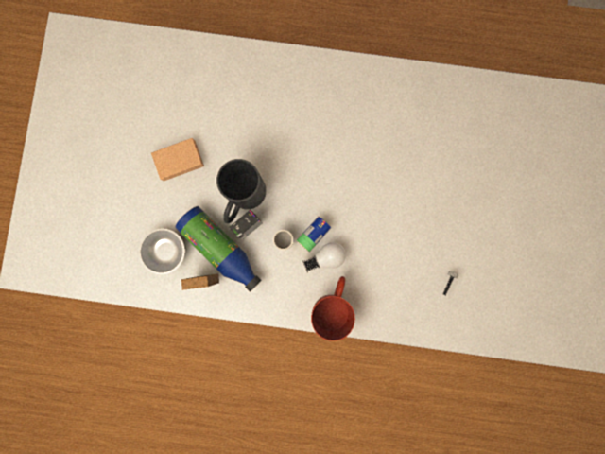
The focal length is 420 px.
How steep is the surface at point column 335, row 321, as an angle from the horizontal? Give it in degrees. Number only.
0
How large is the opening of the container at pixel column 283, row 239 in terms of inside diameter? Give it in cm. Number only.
3.2
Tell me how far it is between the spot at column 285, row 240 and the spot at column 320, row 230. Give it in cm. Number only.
7.3
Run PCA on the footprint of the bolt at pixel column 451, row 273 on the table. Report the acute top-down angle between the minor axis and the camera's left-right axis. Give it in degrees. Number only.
30
